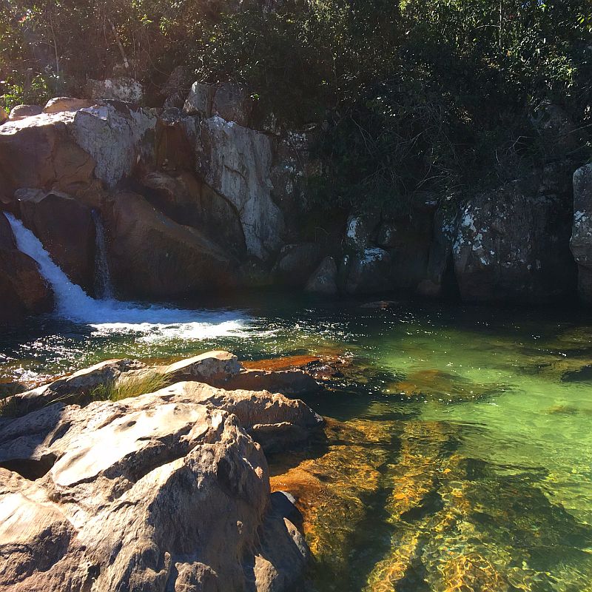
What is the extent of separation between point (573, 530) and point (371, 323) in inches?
249

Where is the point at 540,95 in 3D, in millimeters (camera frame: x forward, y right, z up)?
(11648, 5275, 4318)

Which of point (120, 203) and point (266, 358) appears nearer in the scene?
point (266, 358)

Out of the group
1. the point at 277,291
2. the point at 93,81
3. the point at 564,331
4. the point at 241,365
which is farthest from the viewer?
the point at 93,81

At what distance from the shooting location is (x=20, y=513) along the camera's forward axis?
2312 millimetres

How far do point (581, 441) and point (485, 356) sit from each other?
2.97m

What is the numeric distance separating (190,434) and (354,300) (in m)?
8.71

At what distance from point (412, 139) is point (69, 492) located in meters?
11.8

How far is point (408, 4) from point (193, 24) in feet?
22.1

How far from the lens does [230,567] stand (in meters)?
2.43

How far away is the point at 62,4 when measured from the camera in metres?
16.3

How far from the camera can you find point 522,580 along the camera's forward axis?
2723 millimetres

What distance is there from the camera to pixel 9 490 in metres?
2.55

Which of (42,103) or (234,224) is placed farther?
(42,103)

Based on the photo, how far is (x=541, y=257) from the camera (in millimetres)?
10992

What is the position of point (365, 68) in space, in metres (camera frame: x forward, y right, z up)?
(13.30, 1.72, 5.60)

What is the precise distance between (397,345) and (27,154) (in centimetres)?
823

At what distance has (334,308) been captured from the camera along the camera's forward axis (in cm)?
1066

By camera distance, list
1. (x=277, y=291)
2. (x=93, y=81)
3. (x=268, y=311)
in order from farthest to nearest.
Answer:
(x=93, y=81)
(x=277, y=291)
(x=268, y=311)

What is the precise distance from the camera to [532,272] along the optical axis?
1102 cm

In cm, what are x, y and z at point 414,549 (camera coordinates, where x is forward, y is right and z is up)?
(296, 65, -139)

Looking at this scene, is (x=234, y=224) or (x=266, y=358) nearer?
(x=266, y=358)

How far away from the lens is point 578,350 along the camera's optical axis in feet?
24.7
